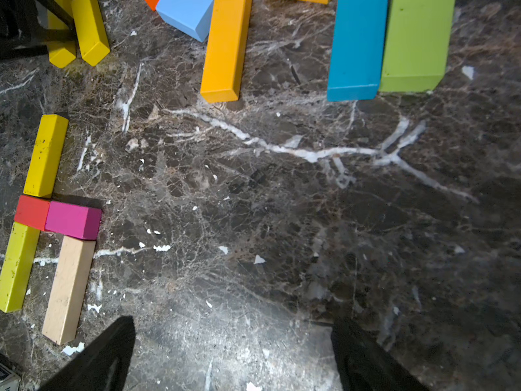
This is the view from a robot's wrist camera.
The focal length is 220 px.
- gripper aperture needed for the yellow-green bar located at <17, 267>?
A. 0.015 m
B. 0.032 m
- B
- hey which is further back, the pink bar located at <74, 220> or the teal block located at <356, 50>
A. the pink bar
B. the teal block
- A
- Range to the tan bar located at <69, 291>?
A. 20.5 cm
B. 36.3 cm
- A
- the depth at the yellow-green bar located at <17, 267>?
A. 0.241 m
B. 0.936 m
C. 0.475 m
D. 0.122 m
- A
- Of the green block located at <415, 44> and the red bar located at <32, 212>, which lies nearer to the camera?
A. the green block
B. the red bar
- A
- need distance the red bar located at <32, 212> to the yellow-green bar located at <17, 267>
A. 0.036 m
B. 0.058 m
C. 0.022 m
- B
